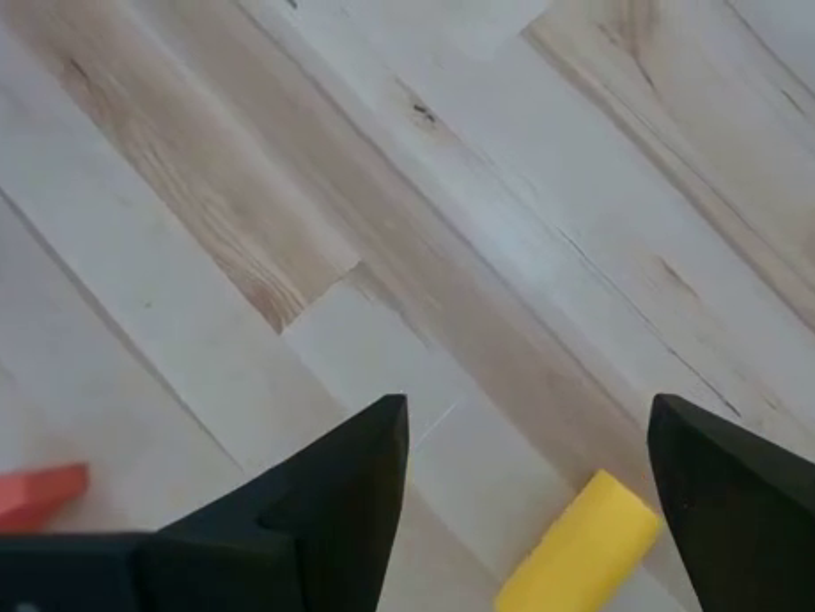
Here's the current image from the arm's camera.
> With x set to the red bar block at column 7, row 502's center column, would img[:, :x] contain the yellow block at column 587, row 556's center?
no
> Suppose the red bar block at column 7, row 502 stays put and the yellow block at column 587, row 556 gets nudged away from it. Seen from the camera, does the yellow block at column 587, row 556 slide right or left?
right
